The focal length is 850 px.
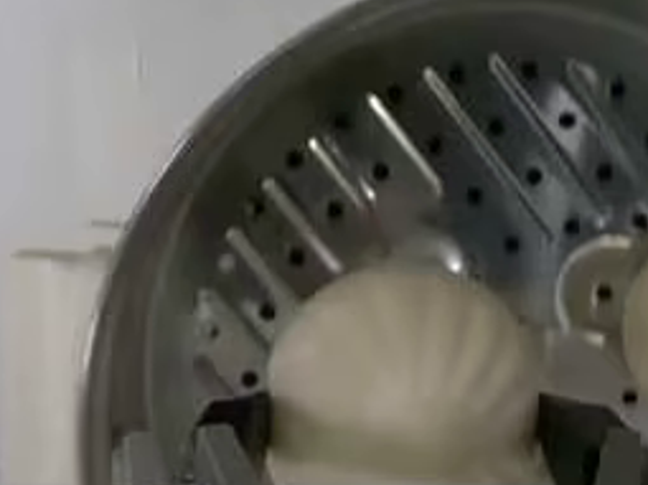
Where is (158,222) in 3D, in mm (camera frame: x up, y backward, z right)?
(7, -279, -54)

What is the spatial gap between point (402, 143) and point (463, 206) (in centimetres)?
3.4

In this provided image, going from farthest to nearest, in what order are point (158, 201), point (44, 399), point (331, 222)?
point (331, 222) > point (44, 399) > point (158, 201)

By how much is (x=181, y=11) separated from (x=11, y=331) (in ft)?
0.772

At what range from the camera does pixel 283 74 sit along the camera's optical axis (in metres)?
0.253

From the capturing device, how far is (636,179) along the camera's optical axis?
324 millimetres

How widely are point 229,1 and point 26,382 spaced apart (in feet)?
0.831

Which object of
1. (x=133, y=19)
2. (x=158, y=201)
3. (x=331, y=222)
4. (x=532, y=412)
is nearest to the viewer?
(x=532, y=412)

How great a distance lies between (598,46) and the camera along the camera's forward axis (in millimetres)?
316

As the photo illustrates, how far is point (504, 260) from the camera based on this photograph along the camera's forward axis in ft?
1.081

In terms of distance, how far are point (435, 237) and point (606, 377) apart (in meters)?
0.090

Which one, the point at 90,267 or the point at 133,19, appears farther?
the point at 133,19

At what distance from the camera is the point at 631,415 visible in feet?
1.102

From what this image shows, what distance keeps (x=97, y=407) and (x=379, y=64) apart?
157mm

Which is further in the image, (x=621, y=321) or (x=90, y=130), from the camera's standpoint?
(x=90, y=130)

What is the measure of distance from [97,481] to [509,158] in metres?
0.187

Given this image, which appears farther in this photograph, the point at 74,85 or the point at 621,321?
the point at 74,85

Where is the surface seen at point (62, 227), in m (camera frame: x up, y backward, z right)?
(0.009, -0.480, -0.146)

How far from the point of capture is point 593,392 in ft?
1.101

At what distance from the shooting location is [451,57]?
1.034ft

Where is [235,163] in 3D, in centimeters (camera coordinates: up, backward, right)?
(3.0, -32.1, -3.3)

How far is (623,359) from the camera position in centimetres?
33.3

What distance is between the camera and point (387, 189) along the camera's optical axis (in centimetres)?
32.5
